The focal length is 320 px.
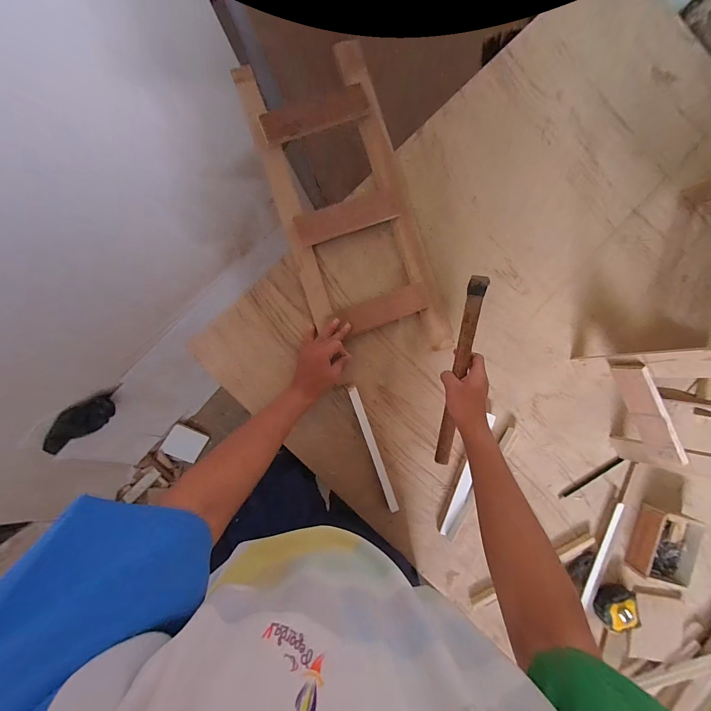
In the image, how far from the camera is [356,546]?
41.1 centimetres

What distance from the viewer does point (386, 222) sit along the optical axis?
2.000 ft

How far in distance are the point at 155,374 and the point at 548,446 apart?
3.826 ft

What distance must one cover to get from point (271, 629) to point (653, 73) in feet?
3.726

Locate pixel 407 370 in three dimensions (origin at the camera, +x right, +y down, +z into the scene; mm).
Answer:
(104, 30, 632)

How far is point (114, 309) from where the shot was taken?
92.5 cm

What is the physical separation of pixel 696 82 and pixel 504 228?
1.759 feet

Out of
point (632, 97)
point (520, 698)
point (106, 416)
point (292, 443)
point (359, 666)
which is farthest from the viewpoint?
point (106, 416)

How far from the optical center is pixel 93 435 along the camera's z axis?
0.993 metres

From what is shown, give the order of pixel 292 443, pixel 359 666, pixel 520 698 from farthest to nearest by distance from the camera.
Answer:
pixel 292 443
pixel 520 698
pixel 359 666

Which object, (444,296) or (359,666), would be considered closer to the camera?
(359,666)

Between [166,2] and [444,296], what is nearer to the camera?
[444,296]

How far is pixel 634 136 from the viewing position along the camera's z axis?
67.5 cm

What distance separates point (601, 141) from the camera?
2.215ft

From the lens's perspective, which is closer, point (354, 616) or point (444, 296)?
point (354, 616)

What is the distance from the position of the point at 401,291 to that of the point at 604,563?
0.697 meters

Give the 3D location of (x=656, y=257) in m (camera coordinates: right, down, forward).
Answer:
(0.636, -0.207, 0.673)

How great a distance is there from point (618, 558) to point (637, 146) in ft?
2.861

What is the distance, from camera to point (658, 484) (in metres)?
0.668

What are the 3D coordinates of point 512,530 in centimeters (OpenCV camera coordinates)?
(19.4, 21.7, 39.5)

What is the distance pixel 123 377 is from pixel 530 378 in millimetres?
1130

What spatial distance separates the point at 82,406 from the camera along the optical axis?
3.017 feet

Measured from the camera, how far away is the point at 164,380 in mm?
1122
